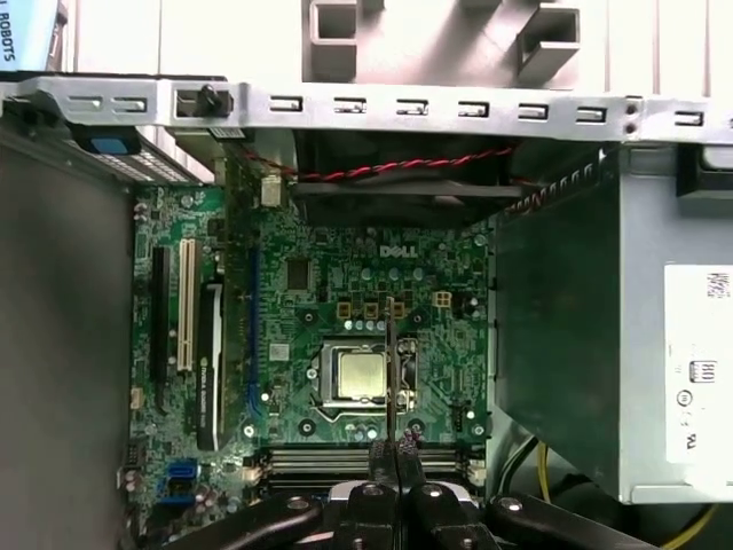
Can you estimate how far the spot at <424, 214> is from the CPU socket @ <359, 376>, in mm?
124

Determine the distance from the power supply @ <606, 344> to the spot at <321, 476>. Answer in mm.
208

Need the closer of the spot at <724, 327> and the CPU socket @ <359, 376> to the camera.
spot at <724, 327>

